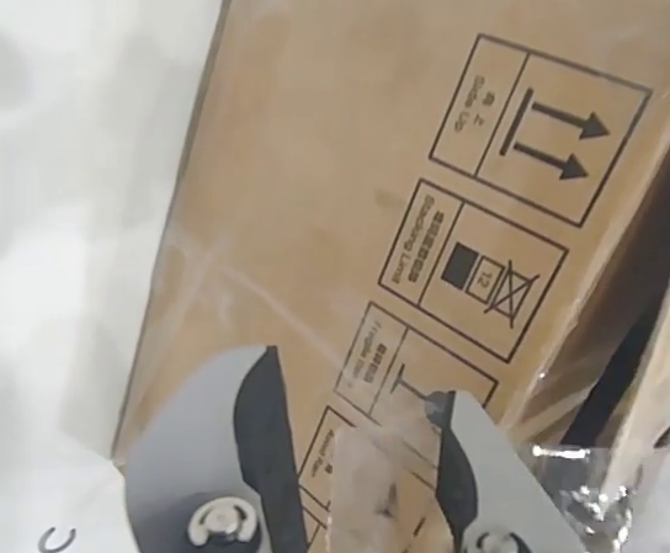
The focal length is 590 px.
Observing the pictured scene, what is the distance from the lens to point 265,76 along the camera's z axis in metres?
0.21

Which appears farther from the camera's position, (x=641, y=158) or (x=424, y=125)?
(x=424, y=125)

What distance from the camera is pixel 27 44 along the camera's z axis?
7.55 inches

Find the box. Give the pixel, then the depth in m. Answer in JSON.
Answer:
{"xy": [425, 161], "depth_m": 0.172}

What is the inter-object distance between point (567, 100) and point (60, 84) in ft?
0.50

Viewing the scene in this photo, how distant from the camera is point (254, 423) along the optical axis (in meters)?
0.11

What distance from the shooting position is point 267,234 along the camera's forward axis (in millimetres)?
210

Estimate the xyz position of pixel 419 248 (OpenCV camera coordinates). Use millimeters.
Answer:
(24, -8, 173)

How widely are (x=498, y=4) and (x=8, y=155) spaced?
152 mm

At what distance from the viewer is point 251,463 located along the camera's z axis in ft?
0.32

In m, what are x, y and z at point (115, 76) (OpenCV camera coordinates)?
(-0.073, -0.065, 0.213)

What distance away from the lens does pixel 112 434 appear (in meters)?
0.27

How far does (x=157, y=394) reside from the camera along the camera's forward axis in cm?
25.1

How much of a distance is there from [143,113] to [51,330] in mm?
88

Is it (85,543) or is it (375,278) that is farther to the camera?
(85,543)

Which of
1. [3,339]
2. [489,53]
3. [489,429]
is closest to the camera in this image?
[489,429]

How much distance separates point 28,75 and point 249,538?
16.9cm

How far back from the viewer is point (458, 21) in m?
0.17
